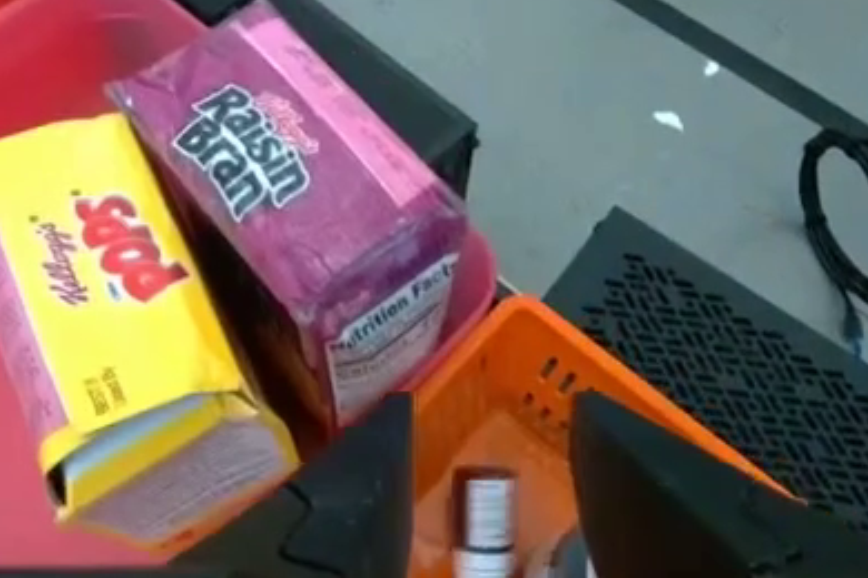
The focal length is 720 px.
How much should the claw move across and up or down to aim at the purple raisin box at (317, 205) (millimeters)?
left 30 mm, up 24 mm
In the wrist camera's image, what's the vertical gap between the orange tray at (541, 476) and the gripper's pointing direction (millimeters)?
down 84 mm
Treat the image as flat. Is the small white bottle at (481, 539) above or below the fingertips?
below
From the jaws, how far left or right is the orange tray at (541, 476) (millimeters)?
right 30 mm
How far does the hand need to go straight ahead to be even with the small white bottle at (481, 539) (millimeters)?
around 74 mm
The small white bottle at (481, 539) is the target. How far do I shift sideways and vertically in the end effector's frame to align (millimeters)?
right 7 mm, down 82 mm
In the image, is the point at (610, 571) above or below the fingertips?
below
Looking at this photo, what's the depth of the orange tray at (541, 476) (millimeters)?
around 240 mm
